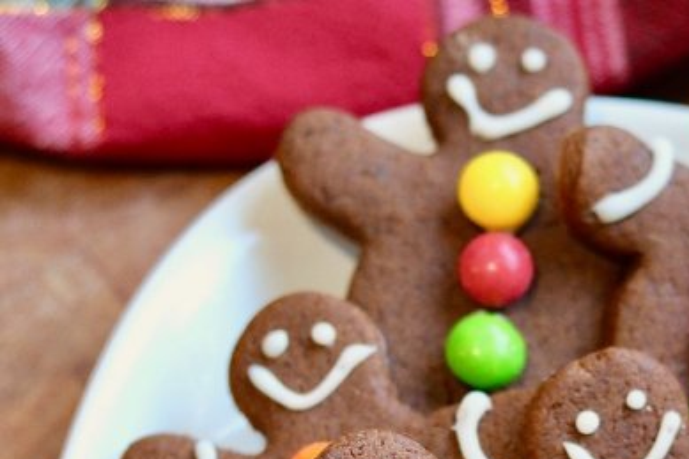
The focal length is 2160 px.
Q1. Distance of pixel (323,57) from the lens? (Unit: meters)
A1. Somewhere near 0.422 meters.

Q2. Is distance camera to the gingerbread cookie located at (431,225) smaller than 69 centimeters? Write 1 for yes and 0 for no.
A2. 1

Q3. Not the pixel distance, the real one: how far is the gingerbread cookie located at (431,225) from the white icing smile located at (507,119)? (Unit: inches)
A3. 0.9 inches

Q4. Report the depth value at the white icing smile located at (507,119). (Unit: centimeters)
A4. Its depth is about 37.8 centimeters.

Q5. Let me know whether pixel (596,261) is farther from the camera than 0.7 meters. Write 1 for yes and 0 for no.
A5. 0

